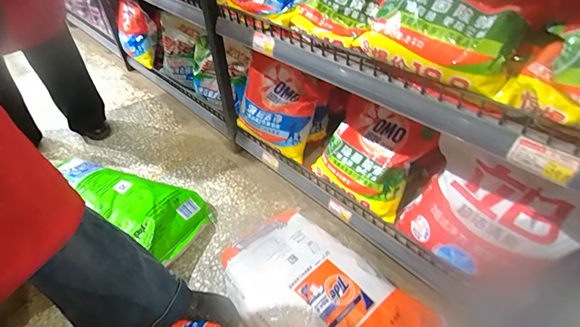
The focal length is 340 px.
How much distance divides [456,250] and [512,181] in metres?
0.17

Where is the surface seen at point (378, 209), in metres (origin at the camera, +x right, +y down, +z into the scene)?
(0.216, 0.113, 0.874)

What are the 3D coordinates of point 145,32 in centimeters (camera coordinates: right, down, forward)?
(-62.8, -56.6, 143.1)

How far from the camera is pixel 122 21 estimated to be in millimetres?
1500

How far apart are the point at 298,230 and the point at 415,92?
1.440ft

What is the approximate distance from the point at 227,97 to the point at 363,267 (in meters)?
0.64

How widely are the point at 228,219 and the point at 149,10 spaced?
103.9cm

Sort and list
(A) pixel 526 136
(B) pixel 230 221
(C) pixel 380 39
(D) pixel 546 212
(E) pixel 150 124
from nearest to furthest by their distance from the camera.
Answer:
(A) pixel 526 136 < (C) pixel 380 39 < (D) pixel 546 212 < (B) pixel 230 221 < (E) pixel 150 124

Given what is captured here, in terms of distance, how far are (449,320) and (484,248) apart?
0.23 m

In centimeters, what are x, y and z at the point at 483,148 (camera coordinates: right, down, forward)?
(29.2, -2.4, 54.9)

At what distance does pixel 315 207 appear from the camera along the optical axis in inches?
41.61

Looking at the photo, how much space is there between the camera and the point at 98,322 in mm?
689

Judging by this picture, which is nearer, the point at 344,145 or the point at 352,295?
the point at 352,295

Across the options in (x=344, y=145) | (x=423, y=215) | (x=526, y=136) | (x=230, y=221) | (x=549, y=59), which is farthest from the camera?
(x=230, y=221)

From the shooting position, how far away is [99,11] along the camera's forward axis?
1.78 meters

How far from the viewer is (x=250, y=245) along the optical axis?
853 millimetres

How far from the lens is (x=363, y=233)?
0.93m

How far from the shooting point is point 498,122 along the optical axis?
20.80 inches

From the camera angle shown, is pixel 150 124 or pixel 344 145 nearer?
pixel 344 145

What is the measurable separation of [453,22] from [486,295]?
558 mm

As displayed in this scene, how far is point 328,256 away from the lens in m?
0.80

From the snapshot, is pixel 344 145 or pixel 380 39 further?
pixel 344 145

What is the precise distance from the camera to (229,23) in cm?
88.1
